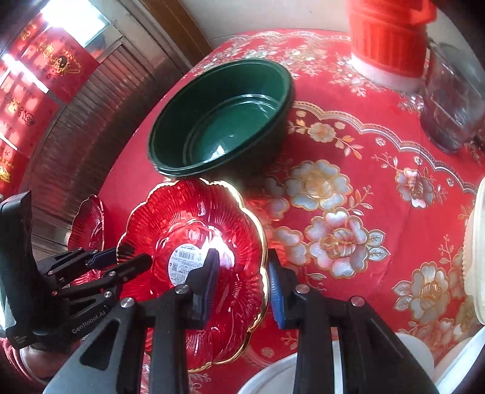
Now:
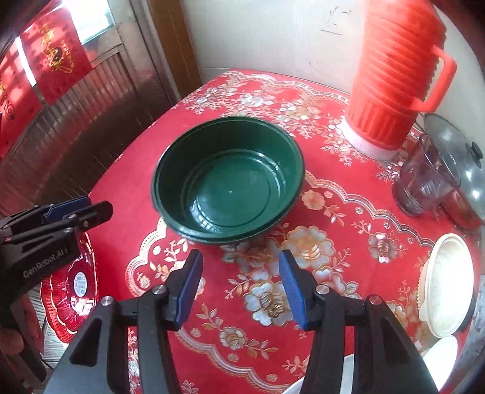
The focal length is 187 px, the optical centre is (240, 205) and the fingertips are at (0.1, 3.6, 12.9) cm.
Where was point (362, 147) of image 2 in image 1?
[376, 77]
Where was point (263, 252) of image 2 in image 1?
[262, 193]
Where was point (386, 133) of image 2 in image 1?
[397, 57]
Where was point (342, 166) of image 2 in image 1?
[355, 97]
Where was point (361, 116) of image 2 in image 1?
[364, 42]
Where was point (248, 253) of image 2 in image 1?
[247, 195]
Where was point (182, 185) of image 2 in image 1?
[183, 141]
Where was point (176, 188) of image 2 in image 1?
[177, 147]
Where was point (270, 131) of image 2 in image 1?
[261, 69]
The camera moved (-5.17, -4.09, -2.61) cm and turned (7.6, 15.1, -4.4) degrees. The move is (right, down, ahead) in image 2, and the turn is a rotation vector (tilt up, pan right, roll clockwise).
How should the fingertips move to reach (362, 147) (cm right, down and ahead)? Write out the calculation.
Match in image 1: (376, 77)
Lens distortion: too large to triangulate
Depth by eye: about 24.4 cm
Right of the camera: about 19.7 cm
Down from the camera: about -9.3 cm
Offset = (right, down, depth) - fingertips = (19.7, -9.3, 24.4) - (0.1, 3.6, 12.9) = (19.6, -12.9, 11.5) cm
Would the fingertips close on that exact spot? no
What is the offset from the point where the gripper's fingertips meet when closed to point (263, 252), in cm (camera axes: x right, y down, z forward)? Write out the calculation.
Match in image 1: (262, 193)
Lens distortion: small
With the camera's turn undone = (262, 193) rotated by (-7.6, -15.1, 4.4) degrees = (212, 218)
Parallax in x = 212 - 263 = -51 px
Pixels from centre = 212 - 240 = -28 px
Depth = (focal length * move right - pixels from centre * move ahead) / parallax = (187 * (-5.17) - (-28) * (-2.61)) / (-51) = (-966.79 - 73.08) / (-51) = -1039.87 / (-51) = 20.4 cm
Right of the camera: about 2.6 cm
Down from the camera: about 5.4 cm
Offset = (right, down, depth) - fingertips = (2.6, 5.4, 20.4) - (0.1, 3.6, 12.9) = (2.5, 1.8, 7.5) cm
Would the fingertips close on that exact spot? no
